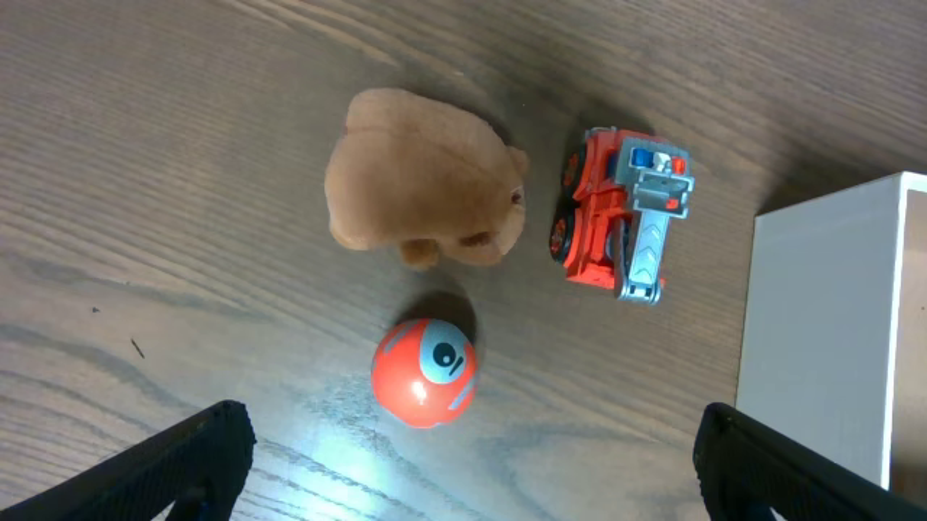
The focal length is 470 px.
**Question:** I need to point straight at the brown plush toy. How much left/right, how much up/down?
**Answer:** 1.8 centimetres left and 1.4 centimetres up in the gripper's frame.

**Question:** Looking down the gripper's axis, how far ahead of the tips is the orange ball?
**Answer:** Roughly 11.6 centimetres ahead of the tips.

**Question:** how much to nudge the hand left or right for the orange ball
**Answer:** Best guess: 2.1 centimetres left.

